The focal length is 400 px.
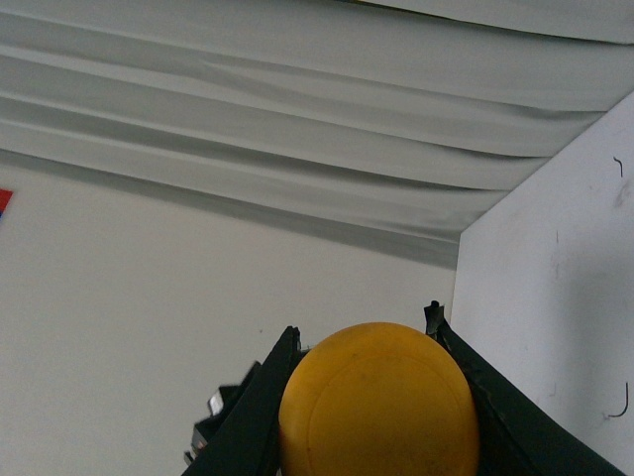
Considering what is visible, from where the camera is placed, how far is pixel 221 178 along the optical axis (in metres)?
0.81

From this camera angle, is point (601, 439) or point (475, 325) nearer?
point (601, 439)

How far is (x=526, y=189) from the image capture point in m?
0.68

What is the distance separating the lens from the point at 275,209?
3.089 ft

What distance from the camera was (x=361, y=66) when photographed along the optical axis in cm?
45.3

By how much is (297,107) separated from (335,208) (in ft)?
1.18

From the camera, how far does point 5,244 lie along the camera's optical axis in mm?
891

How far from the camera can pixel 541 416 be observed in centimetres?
6.7

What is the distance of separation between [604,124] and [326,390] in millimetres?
601

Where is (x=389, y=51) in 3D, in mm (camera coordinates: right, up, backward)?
(79, 210, -429)

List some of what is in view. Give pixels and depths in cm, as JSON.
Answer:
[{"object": "round yellow cap", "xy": [377, 403], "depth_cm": 7.0}]

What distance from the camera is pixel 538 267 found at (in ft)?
1.95

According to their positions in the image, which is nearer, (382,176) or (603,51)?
(603,51)

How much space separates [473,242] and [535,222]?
242mm

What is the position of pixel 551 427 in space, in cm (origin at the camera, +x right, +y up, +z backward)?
(3.8, -3.0, -6.4)

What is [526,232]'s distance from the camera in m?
0.65

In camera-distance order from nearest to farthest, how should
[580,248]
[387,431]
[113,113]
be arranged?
1. [387,431]
2. [580,248]
3. [113,113]

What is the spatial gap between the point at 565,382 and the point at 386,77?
431mm
